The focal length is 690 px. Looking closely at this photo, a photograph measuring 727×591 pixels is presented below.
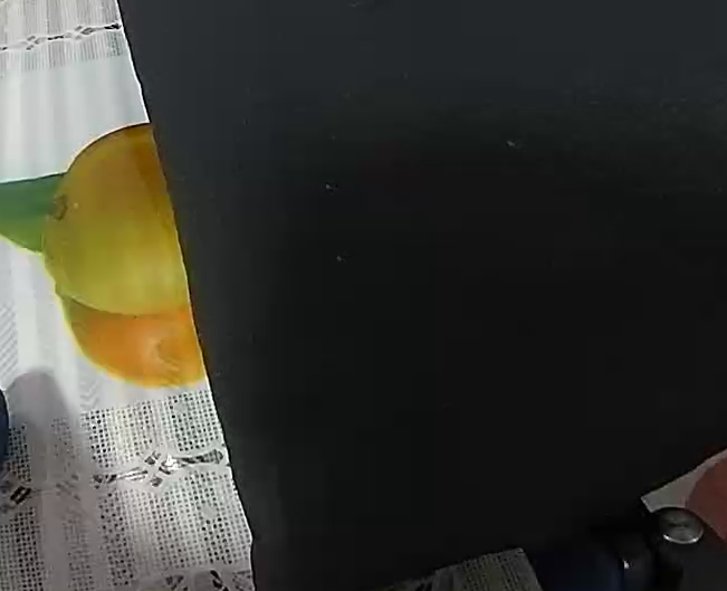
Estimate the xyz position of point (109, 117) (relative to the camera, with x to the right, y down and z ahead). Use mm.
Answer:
(-59, -41, 148)

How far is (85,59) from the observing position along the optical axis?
0.514 feet

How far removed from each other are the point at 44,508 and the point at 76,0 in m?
0.140

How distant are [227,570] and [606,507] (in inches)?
2.36

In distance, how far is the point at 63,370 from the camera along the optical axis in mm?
117

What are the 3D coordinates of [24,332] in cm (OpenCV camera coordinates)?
(-6.4, 0.8, 11.9)

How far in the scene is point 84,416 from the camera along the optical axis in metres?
0.114

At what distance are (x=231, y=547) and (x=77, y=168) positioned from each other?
0.287 feet

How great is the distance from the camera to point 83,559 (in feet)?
0.333

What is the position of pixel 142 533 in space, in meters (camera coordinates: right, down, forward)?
(-0.035, 0.041, 0.105)

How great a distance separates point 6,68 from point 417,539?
5.87 inches

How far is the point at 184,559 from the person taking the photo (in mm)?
105

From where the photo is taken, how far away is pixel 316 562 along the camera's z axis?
84 millimetres

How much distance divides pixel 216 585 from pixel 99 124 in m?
0.105

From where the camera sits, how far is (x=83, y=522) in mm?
104

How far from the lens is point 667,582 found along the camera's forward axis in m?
0.074

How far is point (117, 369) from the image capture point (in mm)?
119

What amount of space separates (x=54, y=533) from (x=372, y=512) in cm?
5.7
